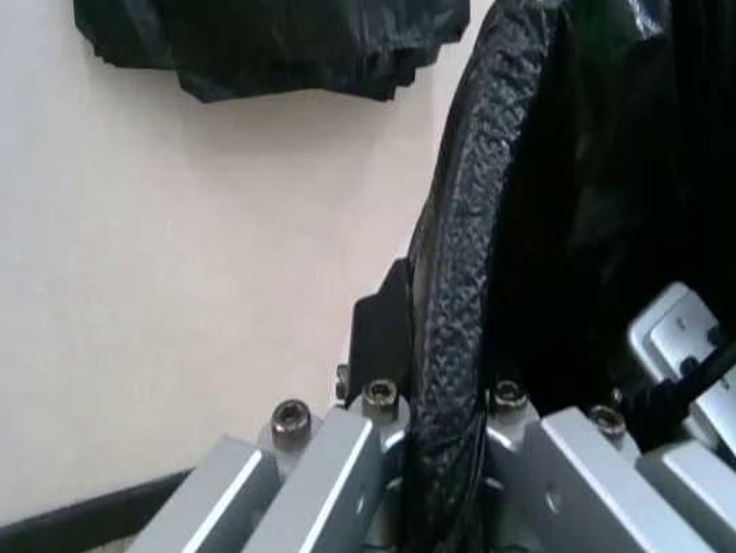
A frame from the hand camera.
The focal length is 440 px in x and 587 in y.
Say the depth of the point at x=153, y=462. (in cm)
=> around 52 cm
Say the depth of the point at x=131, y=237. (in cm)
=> around 45 cm
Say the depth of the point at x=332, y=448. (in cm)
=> around 8 cm
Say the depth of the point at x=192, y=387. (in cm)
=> around 52 cm
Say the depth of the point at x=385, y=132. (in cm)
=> around 53 cm
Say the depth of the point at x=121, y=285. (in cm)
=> around 46 cm
